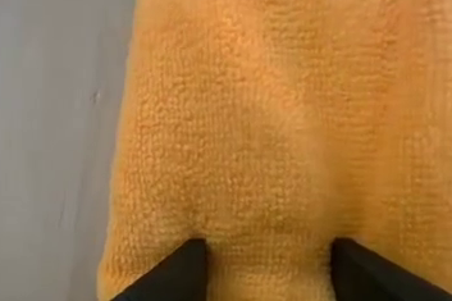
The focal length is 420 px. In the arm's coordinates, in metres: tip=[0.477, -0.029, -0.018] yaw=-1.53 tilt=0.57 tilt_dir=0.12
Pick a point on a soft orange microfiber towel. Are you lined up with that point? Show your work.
Soft orange microfiber towel: at (310, 158)
Where the gripper would land: (264, 266)
Offset right in the image ≈ 0.011 m
Offset up in the image ≈ 0.025 m
Image right, in the arm's axes = (cos(yaw), sin(yaw)) = (cos(-1.53), sin(-1.53)) = (0.041, -0.999)
Image up, in the arm's axes = (-sin(yaw), cos(yaw)) = (0.999, 0.041)
Move = offset right · image right + offset up · image up = 0.011 · (0.041, -0.999) + 0.025 · (0.999, 0.041) = (0.025, -0.010) m
Goal = tip + move = (0.477, -0.029) + (0.025, -0.010) = (0.502, -0.039) m
Length of the move = √(0.025² + (-0.010)²) = 0.027 m
Lined up (within 0.02 m)? 0.027 ≥ 0.02, so no
